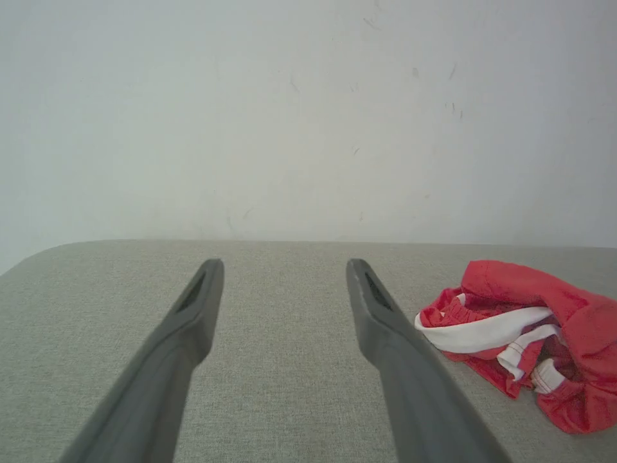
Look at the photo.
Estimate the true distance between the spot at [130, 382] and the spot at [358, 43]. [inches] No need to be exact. 22 inches
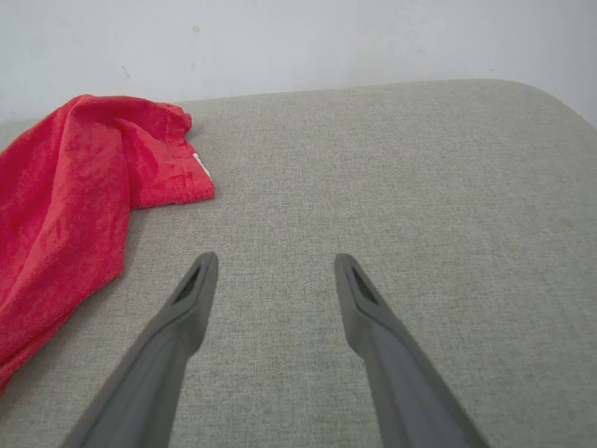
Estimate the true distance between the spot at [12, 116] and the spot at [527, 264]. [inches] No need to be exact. 29 inches
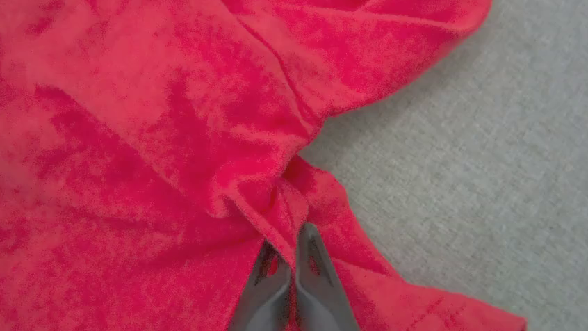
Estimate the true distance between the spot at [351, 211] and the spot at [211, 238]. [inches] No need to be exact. 2 inches
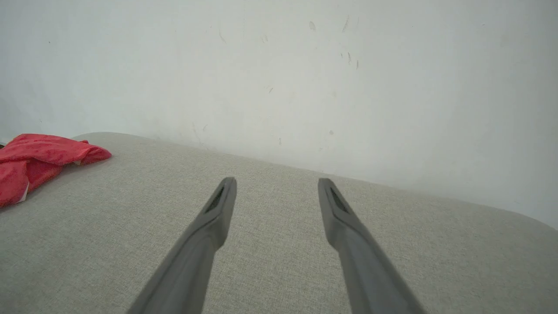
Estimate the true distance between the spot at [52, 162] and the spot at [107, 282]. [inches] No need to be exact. 11 inches
